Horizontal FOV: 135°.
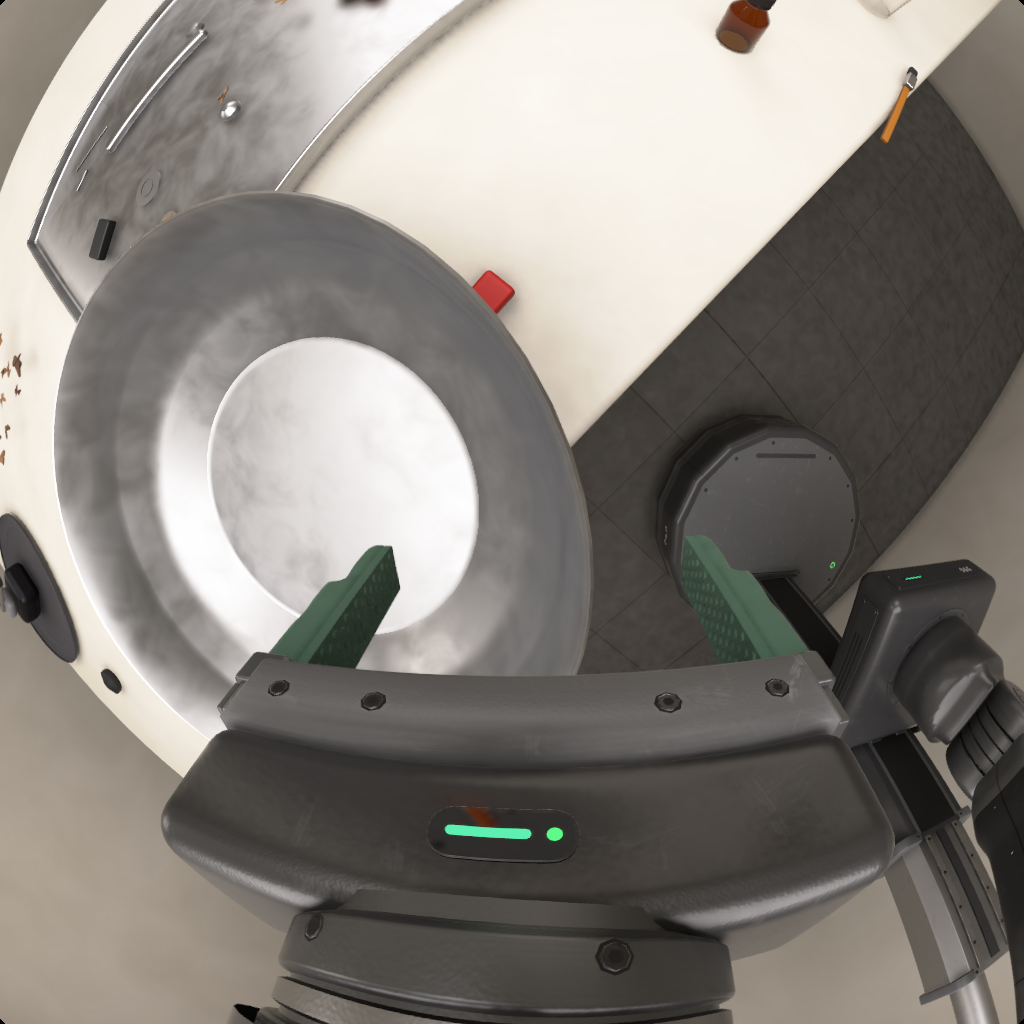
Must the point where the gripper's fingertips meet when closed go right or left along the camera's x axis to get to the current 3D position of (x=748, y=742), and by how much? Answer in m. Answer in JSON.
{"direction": "right", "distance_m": 0.027}

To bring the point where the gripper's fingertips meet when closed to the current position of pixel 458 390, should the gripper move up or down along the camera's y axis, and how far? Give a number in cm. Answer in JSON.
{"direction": "up", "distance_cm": 12.5}

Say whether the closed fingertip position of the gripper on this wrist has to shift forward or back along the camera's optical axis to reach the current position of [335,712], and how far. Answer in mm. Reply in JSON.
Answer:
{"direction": "back", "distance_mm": 97}

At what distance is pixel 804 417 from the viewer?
3.393ft

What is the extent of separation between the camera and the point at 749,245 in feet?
1.02

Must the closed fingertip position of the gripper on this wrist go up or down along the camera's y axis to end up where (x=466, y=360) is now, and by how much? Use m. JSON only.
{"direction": "up", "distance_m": 0.142}

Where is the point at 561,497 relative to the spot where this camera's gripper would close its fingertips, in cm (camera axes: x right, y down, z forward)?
(2.5, -3.0, 13.8)

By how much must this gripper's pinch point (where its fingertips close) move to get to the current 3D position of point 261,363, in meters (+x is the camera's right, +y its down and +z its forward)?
(-0.275, -0.178, 0.227)

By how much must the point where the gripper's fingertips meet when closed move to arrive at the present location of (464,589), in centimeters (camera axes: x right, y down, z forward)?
(-5.9, 6.1, 28.7)

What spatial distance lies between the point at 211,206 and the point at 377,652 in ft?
1.56

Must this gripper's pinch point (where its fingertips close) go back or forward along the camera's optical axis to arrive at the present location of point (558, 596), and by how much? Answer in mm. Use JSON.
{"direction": "forward", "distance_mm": 170}

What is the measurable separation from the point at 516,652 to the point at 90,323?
49.9 centimetres

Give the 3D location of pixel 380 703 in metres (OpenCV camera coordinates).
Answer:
(-0.023, 0.033, 0.068)

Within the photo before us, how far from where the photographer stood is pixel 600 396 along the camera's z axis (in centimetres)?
38.0

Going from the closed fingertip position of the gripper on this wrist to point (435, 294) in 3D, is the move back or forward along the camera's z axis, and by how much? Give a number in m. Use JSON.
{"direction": "forward", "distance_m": 0.115}

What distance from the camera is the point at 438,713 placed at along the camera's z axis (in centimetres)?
6.6

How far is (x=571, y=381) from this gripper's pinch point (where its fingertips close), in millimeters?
260

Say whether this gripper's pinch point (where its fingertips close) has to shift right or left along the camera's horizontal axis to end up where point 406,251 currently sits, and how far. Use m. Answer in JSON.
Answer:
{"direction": "left", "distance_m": 0.070}

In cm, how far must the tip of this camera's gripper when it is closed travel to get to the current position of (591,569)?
8.8

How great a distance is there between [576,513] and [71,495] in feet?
1.69
